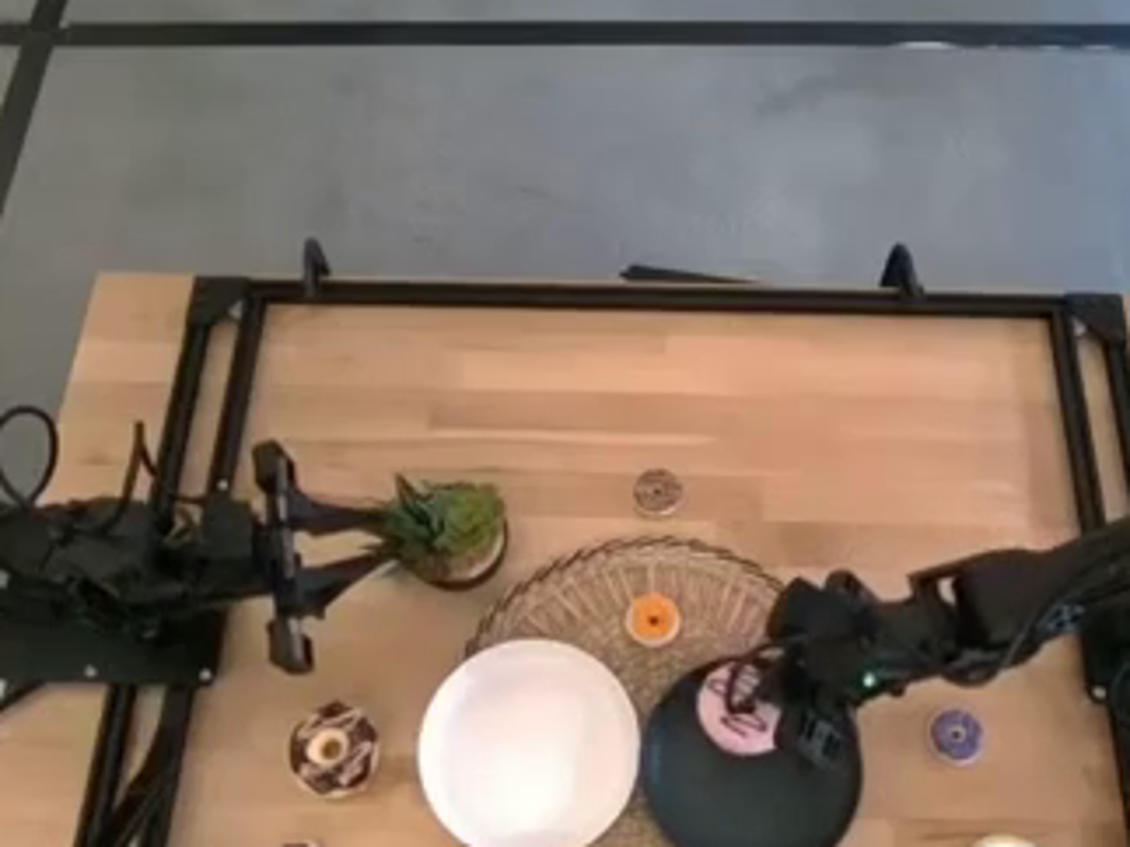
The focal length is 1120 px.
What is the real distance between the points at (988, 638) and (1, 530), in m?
0.76
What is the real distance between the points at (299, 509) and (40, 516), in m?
0.21
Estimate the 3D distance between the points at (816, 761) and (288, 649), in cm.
40.9
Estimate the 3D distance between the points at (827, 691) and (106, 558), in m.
0.55
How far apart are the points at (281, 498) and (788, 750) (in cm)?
44.6
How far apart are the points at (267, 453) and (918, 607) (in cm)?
51.3
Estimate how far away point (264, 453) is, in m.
0.88
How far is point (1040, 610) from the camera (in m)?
0.76
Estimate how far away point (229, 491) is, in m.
0.82
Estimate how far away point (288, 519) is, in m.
0.88
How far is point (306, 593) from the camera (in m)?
0.84
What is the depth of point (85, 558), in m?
0.78
